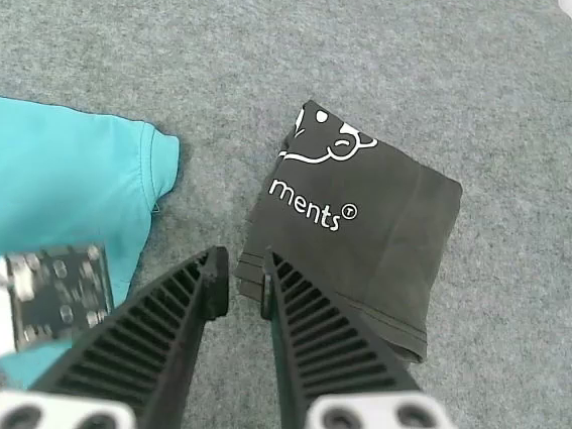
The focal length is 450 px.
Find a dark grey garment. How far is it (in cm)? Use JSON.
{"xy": [348, 207], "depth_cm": 36.1}
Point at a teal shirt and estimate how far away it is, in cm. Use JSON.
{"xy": [25, 176], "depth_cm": 32.5}
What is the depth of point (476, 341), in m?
0.370
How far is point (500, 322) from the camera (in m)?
0.381
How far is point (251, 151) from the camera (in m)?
0.376
